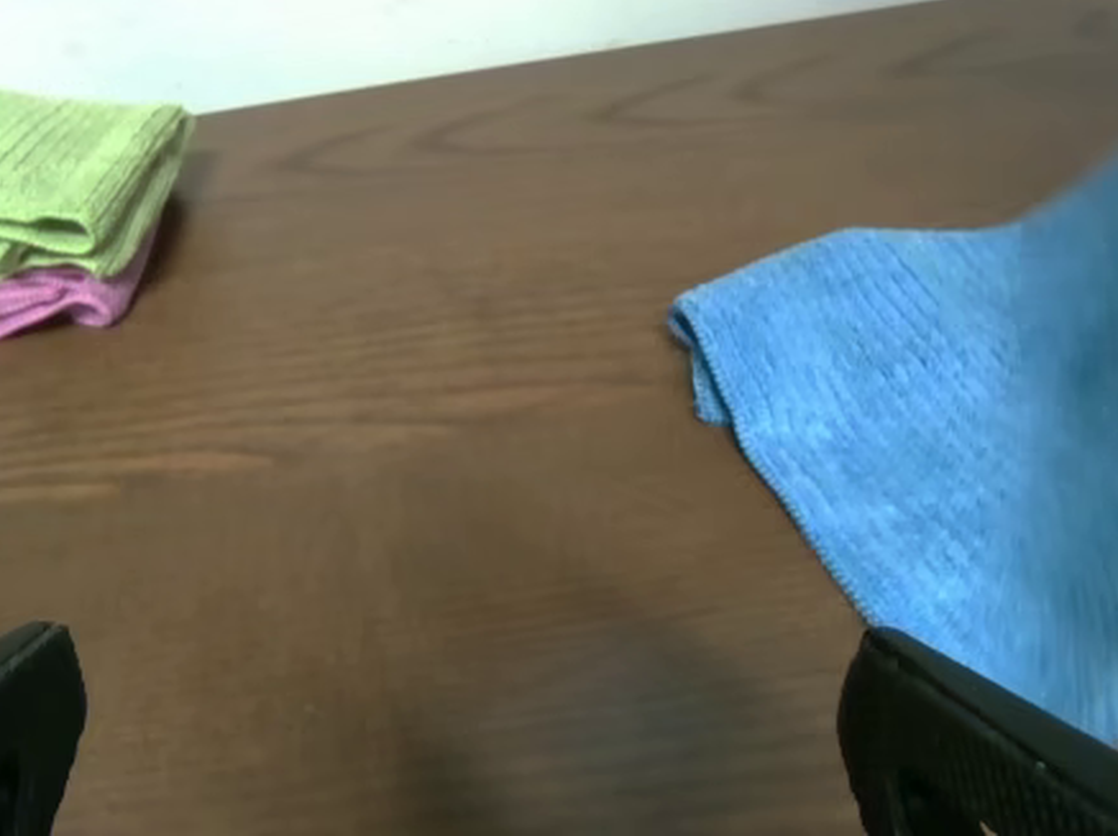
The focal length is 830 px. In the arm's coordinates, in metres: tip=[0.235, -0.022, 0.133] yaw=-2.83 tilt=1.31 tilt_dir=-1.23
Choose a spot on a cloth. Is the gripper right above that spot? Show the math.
Cloth: at (986, 387)
Going straight down, the gripper lands: below the picture
Gap right in the picture ~ 0.191 m
Gap up in the picture ~ 0.188 m
Picture right, in the arm's axes = (cos(yaw), sin(yaw)) = (cos(-2.83), sin(-2.83)) = (-0.952, -0.307)
Picture up, in the arm's axes = (-sin(yaw), cos(yaw)) = (0.307, -0.952)
Move = gap right * picture right + gap up * picture up = 0.191 * (-0.952, -0.307) + 0.188 * (0.307, -0.952) = (-0.124, -0.238) m
New position = tip + move = (0.235, -0.022) + (-0.124, -0.238) = (0.111, -0.260) m
Distance to move = sqrt((-0.124)**2 + (-0.238)**2) = 0.268 m
Lined up (within 0.02 m)? 0.268 >= 0.02, so no
